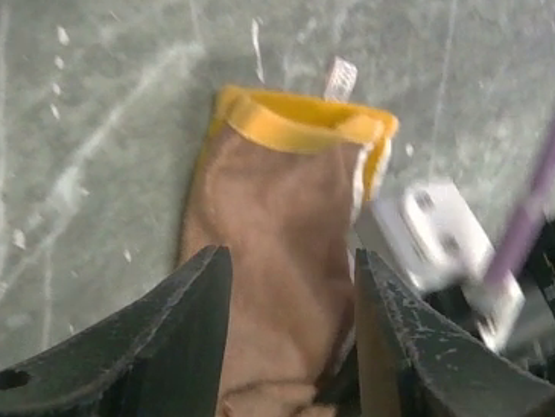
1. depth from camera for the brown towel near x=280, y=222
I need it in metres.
Maybe 0.32 m.
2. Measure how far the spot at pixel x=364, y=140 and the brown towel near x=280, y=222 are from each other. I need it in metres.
I get 0.07 m.
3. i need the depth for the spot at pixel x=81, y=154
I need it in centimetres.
Looks like 28 cm.
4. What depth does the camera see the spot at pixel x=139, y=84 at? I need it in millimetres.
I'd estimate 291 mm.
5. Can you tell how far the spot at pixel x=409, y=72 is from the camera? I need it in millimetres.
Maybe 419 mm.
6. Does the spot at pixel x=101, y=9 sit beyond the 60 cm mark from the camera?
no
